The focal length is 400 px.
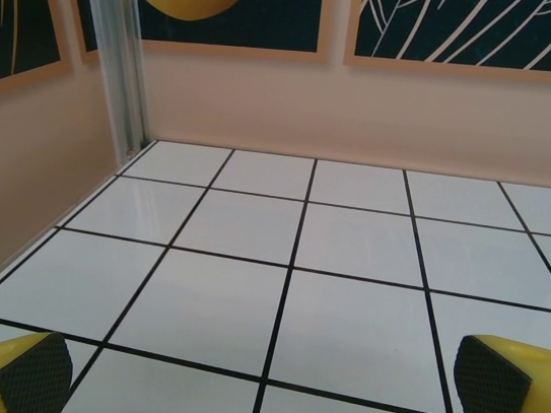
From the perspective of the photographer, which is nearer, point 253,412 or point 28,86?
point 253,412

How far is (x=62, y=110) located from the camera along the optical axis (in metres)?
0.392

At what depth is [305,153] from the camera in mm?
500

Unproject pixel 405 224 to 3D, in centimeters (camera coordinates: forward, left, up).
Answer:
(36.6, -11.7, -1.6)

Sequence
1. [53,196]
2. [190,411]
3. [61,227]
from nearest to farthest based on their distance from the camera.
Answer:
[190,411]
[61,227]
[53,196]

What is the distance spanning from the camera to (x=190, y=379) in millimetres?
222

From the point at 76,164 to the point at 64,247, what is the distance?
137mm

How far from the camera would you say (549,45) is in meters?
0.402

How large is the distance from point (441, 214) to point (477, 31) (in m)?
0.190

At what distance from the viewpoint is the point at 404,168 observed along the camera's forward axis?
0.484 m

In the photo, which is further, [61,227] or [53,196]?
[53,196]

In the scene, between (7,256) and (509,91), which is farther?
(509,91)

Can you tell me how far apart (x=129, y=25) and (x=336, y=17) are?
23.4 cm

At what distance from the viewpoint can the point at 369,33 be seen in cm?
42.9

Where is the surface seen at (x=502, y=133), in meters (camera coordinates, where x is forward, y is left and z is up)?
(0.451, -0.250, 0.081)

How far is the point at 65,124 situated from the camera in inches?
15.64

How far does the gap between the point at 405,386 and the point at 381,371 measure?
1.5cm

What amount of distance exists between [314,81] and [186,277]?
283mm

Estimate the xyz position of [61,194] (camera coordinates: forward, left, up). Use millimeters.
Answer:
(400, 219, 12)

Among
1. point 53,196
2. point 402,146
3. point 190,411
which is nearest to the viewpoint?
point 190,411

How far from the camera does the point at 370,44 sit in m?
0.434

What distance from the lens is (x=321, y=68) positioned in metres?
0.456

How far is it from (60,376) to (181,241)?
0.242 metres
